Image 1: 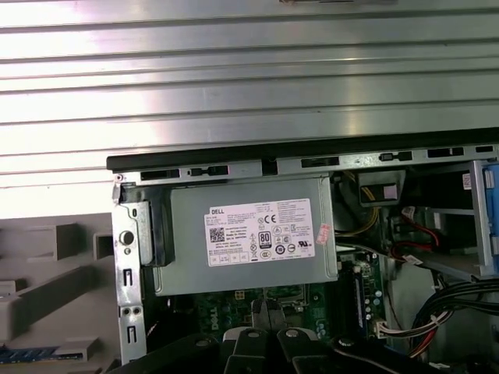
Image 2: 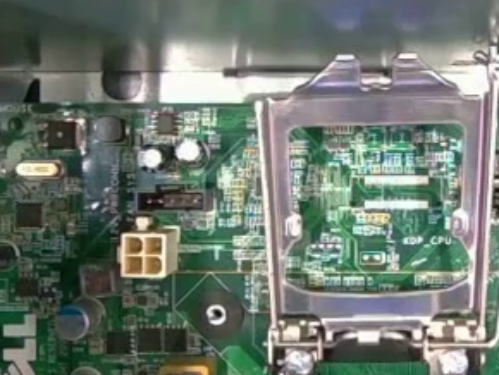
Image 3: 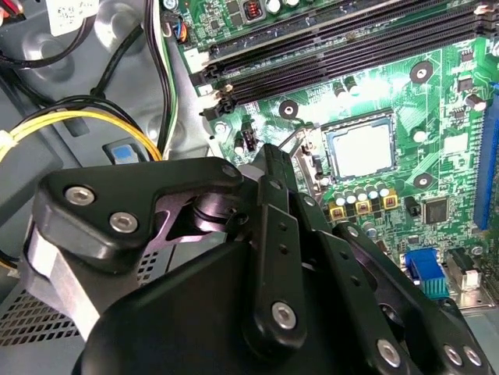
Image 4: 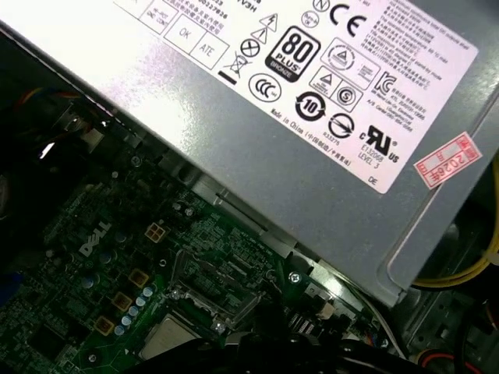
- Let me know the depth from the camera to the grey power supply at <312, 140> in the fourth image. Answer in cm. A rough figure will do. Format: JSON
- {"value_cm": 7}
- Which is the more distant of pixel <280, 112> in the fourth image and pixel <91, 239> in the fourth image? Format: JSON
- {"value": "pixel <91, 239> in the fourth image"}
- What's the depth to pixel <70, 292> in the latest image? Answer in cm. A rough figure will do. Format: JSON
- {"value_cm": 20}
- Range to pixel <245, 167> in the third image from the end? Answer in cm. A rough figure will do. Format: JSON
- {"value_cm": 16}
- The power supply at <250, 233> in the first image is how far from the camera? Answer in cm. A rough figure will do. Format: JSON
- {"value_cm": 22}
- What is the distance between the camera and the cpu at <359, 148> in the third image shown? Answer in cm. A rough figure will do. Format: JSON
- {"value_cm": 19}
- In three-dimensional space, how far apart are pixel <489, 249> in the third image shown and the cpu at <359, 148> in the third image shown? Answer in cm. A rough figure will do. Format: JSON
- {"value_cm": 12}
